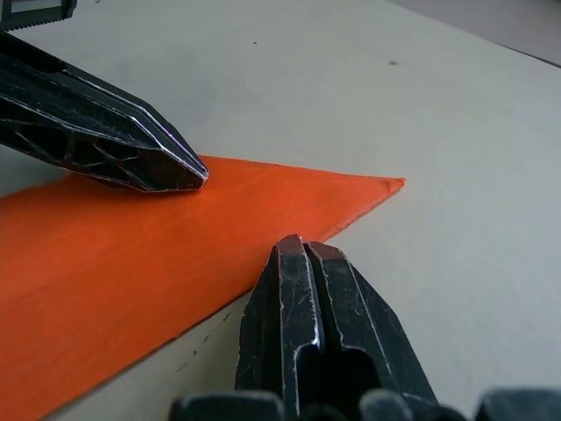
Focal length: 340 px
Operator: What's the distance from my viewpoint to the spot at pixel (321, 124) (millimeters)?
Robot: about 152mm
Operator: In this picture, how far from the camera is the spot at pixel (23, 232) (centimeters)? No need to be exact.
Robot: about 11cm
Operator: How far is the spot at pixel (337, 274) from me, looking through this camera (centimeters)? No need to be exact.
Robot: about 7cm
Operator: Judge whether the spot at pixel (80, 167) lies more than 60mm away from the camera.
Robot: yes
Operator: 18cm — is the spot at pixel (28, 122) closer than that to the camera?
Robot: yes
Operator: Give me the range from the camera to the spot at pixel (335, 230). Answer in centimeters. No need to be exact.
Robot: about 11cm
